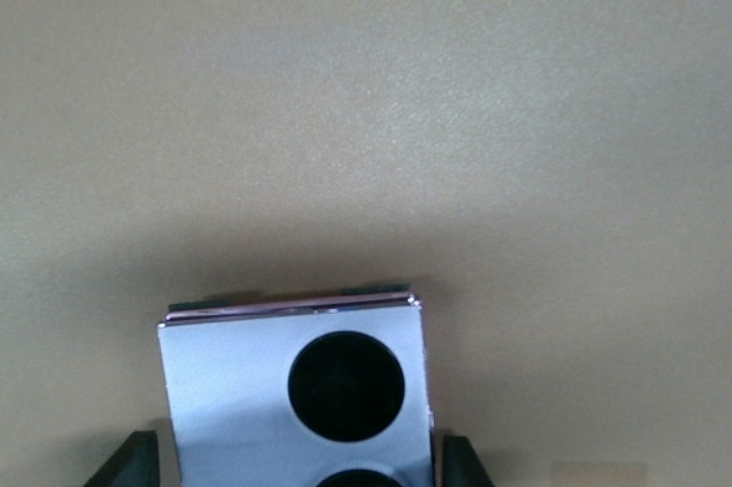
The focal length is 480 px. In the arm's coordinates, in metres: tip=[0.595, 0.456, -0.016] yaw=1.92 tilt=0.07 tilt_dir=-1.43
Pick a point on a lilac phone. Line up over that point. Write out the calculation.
Lilac phone: at (303, 436)
Going straight down, the gripper lands at: (304, 443)
Offset right in the image: about 0.003 m
Offset up in the image: about 0.015 m
Image right, in the arm's axes = (cos(yaw), sin(yaw)) = (cos(1.92), sin(1.92)) = (-0.342, 0.940)
Image up, in the arm's axes = (-sin(yaw), cos(yaw)) = (-0.940, -0.342)
Move = offset right * image right + offset up * image up = 0.003 * (-0.342, 0.940) + 0.015 * (-0.940, -0.342) = (-0.015, -0.002) m
Target = tip + move = (0.595, 0.456) + (-0.015, -0.002) = (0.580, 0.454) m
Distance to move = sqrt((-0.015)^2 + (-0.002)^2) = 0.015 m
Already lined up (within 0.02 m)? 0.015 < 0.02, so yes
